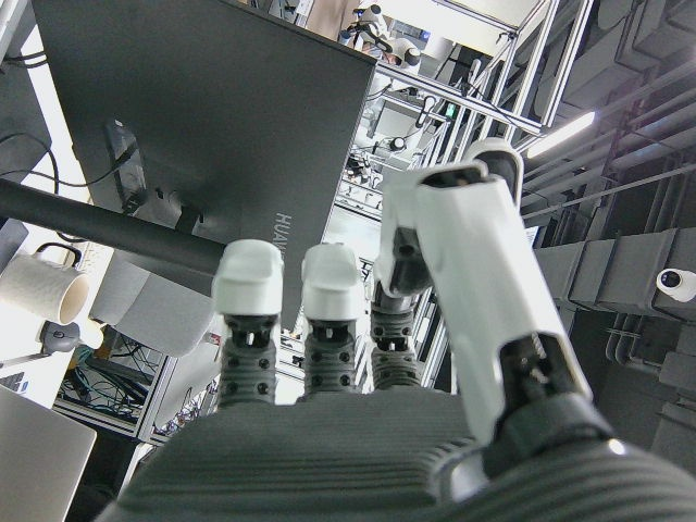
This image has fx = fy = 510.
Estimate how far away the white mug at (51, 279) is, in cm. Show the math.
Actual size ≈ 11.9 cm
Opposite edges: (10, 262), (87, 295)
Size in pixels = √((87 − 10)² + (295 − 262)²) = 84 px
Depth = focal length × actual size ÷ size in pixels = 510 × 11.9 ÷ 84 = 72.2 cm
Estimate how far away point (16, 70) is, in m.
0.58
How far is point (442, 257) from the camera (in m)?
0.10
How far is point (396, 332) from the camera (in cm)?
18.6
